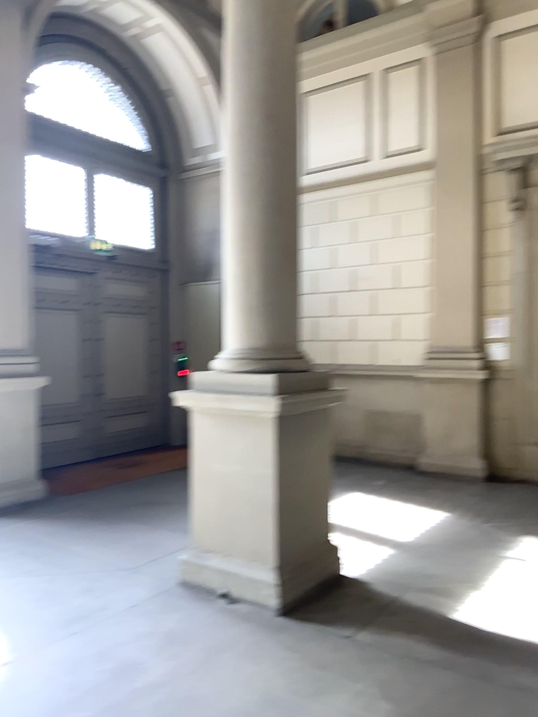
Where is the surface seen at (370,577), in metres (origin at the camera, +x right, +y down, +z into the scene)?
(0.70, 1.56, 4.12)

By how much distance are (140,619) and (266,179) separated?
283 centimetres

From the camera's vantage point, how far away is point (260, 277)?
3.92m

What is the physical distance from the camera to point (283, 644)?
322 cm

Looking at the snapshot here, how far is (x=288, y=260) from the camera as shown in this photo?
3.95 metres

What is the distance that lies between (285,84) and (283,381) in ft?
6.42

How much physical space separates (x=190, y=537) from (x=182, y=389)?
1.04 metres

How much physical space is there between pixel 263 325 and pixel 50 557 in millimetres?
2414

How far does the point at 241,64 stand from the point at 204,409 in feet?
7.58

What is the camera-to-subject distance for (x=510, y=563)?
4359 mm

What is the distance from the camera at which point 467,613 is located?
142 inches

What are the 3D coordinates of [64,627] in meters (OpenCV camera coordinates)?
(-1.17, 1.59, 3.44)

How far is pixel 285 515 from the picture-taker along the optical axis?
3.83 m

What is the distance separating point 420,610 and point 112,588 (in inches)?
78.2

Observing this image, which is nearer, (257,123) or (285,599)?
(285,599)

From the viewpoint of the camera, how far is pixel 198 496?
4.07 m

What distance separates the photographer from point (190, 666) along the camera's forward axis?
300 centimetres

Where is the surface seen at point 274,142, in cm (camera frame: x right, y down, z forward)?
(4, -136, 392)

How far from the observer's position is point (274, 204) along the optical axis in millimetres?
3916
